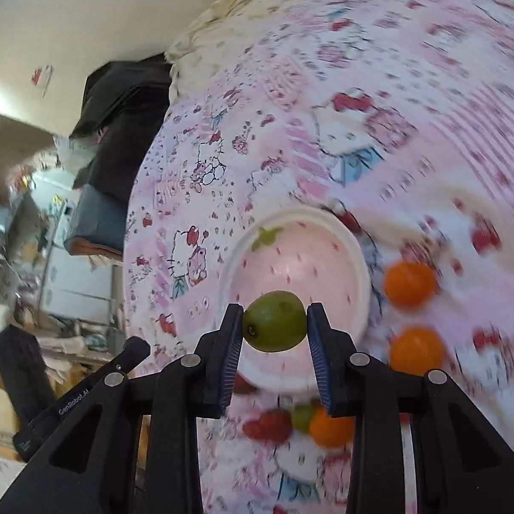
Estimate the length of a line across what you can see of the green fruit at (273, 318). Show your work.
Actual size ≈ 3.0 cm
Endpoints: (272, 291), (276, 352)
Apparent size = √((276 - 272)² + (352 - 291)²) = 61 px
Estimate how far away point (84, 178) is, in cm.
62.4
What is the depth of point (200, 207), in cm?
44.3
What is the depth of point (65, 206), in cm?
221.2
